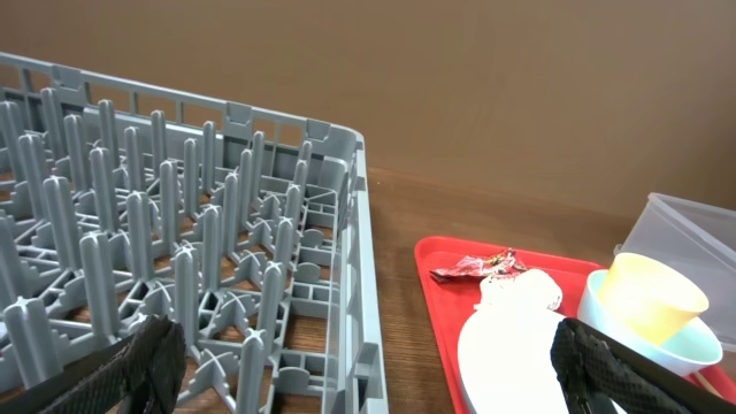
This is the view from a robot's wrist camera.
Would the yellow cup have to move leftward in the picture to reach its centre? yes
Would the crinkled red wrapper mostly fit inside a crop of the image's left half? no
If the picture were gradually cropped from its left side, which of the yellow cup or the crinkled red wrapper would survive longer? the yellow cup
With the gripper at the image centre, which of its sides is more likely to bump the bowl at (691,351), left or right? right
